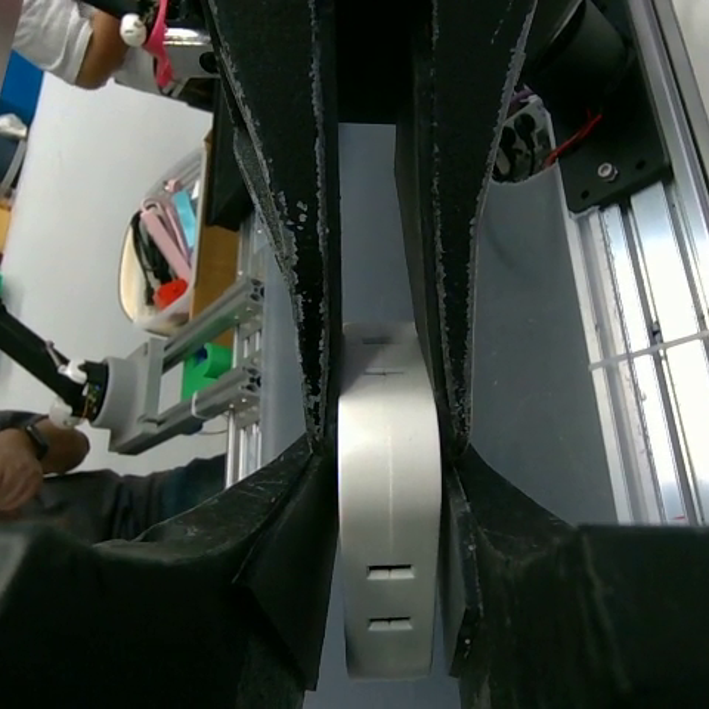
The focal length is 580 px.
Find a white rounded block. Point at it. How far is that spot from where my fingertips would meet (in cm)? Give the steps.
Where the fingertips would meet: pixel (386, 423), depth ≈ 14.9 cm
White rounded block: pixel (390, 560), depth ≈ 10.7 cm
Ahead = object depth - fingertip depth = 10.7 - 14.9 = -4.2 cm
Right of the fingertips ≈ 0.2 cm
Down from the fingertips ≈ 2.0 cm
Straight-line distance = √(ahead² + right² + down²) = √((-4.2)² + 0.2² + 2.0²) = 4.7 cm
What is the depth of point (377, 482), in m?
0.10
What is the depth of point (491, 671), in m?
0.07
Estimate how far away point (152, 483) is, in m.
1.05
